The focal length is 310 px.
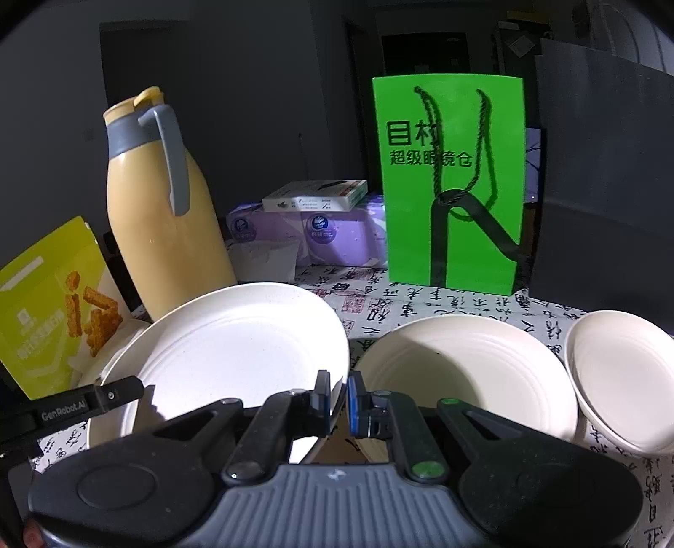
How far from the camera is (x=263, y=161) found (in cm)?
267.5

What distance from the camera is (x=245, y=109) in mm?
2402

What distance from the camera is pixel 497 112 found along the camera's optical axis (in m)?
0.263

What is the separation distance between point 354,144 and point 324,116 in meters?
0.745

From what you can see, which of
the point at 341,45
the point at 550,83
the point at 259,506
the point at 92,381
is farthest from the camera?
the point at 341,45

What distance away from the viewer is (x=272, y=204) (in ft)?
1.451

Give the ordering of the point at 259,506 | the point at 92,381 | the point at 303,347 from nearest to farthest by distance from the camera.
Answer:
the point at 259,506, the point at 303,347, the point at 92,381

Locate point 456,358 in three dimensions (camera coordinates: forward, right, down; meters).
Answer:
(0.304, 0.123, 0.055)

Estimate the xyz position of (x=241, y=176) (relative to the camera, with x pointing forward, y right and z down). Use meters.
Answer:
(2.823, -0.954, -1.267)

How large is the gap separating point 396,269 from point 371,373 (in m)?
0.188

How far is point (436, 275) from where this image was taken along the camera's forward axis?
1.336ft

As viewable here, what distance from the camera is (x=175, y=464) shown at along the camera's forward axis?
5.2cm

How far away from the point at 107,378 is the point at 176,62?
357.8cm

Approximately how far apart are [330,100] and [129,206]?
8.784 feet

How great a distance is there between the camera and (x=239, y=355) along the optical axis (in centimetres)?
20.6

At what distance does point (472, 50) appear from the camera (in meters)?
2.910

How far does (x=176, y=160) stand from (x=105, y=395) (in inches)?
9.24

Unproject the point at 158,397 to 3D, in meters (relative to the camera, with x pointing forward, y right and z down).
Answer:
(0.193, -0.130, 0.067)

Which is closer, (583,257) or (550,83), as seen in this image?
(550,83)

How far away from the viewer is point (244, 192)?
2.922 metres

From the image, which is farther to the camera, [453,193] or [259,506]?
[453,193]

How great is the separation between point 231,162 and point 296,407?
3194 millimetres

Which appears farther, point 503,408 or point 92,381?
point 92,381
